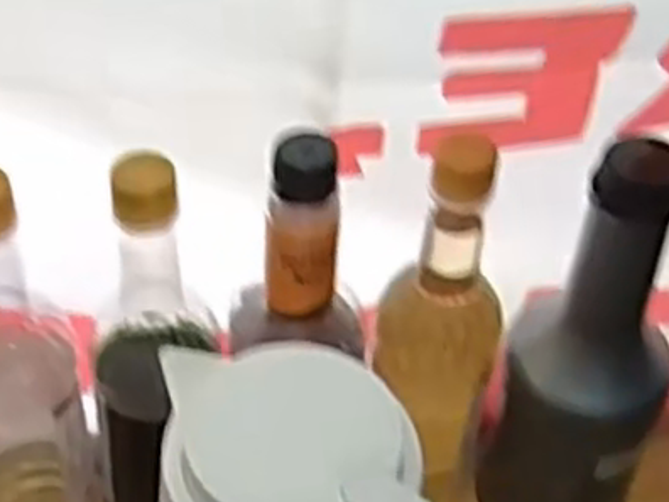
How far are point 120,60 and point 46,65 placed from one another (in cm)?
3.3

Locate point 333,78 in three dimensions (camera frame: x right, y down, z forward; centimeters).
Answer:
(0.0, -7.7, 51.3)

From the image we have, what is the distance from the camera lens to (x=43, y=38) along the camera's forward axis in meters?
0.480

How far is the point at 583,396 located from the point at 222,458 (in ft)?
0.791

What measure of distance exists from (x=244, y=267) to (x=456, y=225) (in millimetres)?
122

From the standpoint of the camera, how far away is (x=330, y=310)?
578mm

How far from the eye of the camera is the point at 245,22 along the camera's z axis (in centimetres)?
47.0

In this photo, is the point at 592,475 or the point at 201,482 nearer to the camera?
the point at 201,482

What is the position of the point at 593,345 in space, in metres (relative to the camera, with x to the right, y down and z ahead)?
(0.134, 0.049, 0.599)

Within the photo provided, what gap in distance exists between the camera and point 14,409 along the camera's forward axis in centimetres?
66.2

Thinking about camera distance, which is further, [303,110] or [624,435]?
[624,435]

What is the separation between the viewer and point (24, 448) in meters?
0.676

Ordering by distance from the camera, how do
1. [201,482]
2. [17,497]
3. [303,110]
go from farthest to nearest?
[17,497] > [303,110] > [201,482]

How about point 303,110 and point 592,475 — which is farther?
point 592,475

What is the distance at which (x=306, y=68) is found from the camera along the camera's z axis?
0.500 metres

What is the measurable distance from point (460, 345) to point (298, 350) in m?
0.143

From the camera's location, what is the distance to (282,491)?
0.432m

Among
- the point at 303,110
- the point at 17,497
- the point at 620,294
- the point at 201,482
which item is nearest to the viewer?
the point at 201,482

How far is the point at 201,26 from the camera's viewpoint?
47.6 cm

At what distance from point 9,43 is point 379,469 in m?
0.232

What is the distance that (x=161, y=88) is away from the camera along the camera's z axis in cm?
51.6

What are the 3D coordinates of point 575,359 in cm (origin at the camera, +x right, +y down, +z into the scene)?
(12.5, 5.6, 60.5)

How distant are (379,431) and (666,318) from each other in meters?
0.345
